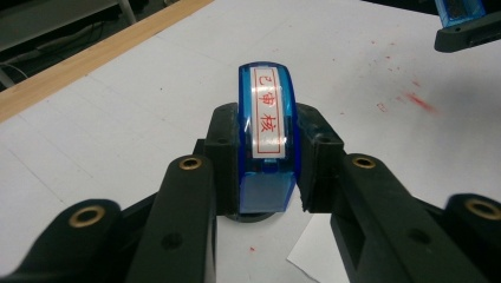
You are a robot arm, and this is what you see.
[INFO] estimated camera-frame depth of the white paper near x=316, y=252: 19.2 cm
